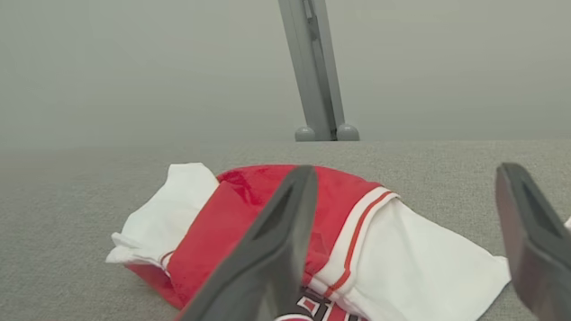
Looking at this photo, what's the depth of point (x=33, y=194)? Round it.
Answer: 51 centimetres
Need to know the nearer one: point (x=159, y=220) or point (x=335, y=297).
Answer: Point (x=335, y=297)
How much more remote from the camera is point (x=278, y=56) than point (x=400, y=206)? Round it.
Answer: 41 centimetres
I want to know how far point (x=44, y=210) is from the camera. Round it.
Answer: 47 centimetres
Point (x=400, y=206) from point (x=335, y=297), distance? Round it.
Answer: 13 centimetres
Point (x=355, y=5) is how far from the camera? Round it.
Answer: 66 centimetres
